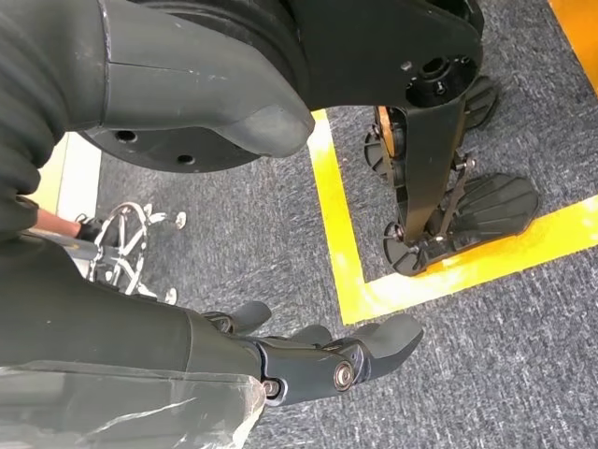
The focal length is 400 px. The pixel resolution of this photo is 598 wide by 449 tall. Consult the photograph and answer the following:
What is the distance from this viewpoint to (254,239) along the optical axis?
106.2 centimetres

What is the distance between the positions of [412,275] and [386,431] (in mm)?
280

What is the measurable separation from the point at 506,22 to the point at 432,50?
59.8cm

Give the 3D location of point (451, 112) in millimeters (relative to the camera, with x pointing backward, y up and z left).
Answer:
(-346, 97, -133)

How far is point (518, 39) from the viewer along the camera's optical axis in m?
0.71

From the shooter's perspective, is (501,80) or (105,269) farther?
(105,269)

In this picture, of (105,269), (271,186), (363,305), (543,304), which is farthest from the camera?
(105,269)

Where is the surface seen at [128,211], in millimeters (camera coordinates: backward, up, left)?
(-1527, 47, 639)

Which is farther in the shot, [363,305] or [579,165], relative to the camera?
[363,305]

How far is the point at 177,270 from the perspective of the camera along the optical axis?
1277 mm

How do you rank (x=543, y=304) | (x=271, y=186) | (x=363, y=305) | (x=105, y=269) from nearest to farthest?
(x=543, y=304) → (x=363, y=305) → (x=271, y=186) → (x=105, y=269)

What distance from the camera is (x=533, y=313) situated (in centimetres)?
59.0

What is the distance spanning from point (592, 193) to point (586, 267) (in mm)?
110

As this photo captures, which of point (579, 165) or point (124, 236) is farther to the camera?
point (124, 236)

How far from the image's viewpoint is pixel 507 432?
57.5cm

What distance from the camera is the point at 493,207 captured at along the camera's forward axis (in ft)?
2.12

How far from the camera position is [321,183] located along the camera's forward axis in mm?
950

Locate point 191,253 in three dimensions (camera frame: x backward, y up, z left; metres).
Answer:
(-1.242, -0.090, 0.330)

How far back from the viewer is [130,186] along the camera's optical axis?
5.445 feet

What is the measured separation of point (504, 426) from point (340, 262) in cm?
41.5

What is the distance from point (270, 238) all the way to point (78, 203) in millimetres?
1090

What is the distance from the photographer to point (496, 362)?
0.61 metres

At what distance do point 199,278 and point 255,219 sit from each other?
26.5cm
